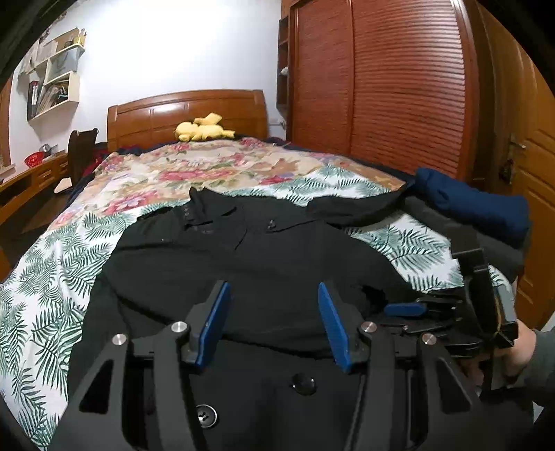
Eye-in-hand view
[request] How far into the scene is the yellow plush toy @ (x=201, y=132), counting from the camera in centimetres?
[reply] 147 cm
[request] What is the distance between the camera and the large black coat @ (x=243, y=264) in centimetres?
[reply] 34 cm
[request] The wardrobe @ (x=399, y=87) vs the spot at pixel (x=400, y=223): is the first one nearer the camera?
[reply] no
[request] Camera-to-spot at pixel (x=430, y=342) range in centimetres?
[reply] 6 cm
